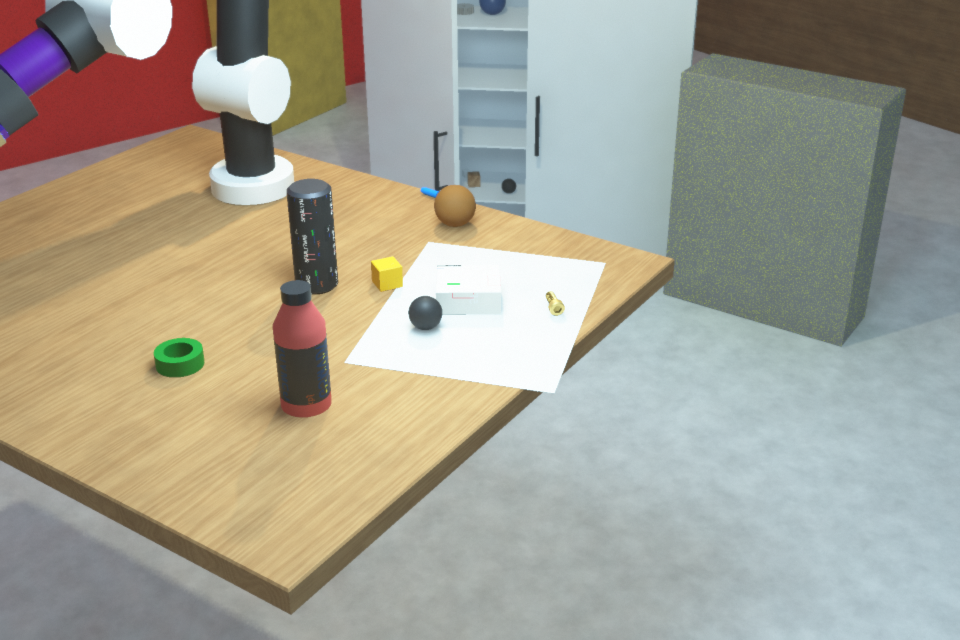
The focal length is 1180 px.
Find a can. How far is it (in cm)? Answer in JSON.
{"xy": [313, 234], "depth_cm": 140.1}
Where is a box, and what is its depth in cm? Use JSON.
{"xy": [469, 289], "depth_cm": 138.9}
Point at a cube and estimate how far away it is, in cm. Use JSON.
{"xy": [387, 274], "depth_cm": 144.1}
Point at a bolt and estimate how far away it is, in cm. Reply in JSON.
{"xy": [554, 304], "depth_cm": 138.7}
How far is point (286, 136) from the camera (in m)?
3.924
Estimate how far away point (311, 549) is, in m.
1.044
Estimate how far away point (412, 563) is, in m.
2.119
